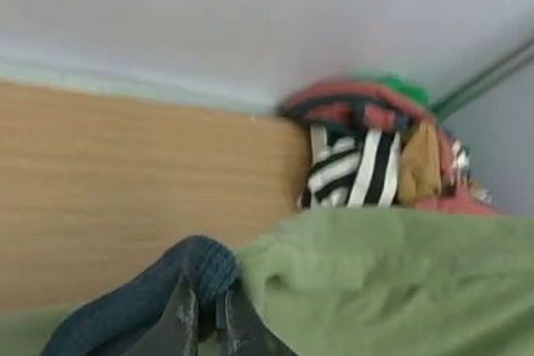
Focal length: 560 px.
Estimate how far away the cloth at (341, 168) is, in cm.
75.3
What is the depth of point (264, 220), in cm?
75.1
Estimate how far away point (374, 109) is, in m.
0.783
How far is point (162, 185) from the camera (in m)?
0.687
